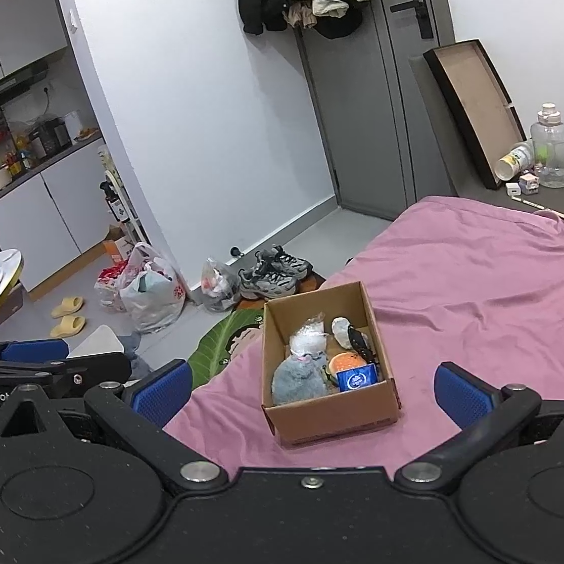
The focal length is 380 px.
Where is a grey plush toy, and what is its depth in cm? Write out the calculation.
Position in the image: (299, 376)
Edge pixels: (272, 381), (323, 377)
Size in pixels = sqrt((323 - 272)^2 + (381 - 377)^2) = 51 px
True size ≈ 6.5 cm
Depth = focal length * true size / size in pixels = 380 * 6.5 / 51 = 48.4 cm
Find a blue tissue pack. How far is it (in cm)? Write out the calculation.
Position in the image: (347, 378)
Edge pixels: (338, 383), (376, 373)
Size in pixels = sqrt((376 - 338)^2 + (383 - 373)^2) = 39 px
True size ≈ 5.3 cm
Depth = focal length * true size / size in pixels = 380 * 5.3 / 39 = 51.6 cm
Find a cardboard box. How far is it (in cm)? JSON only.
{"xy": [367, 408], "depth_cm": 43.2}
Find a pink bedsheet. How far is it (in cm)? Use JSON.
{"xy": [544, 302], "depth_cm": 53.5}
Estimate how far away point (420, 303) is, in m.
0.623
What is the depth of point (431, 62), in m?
0.850
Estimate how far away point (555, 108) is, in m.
0.790
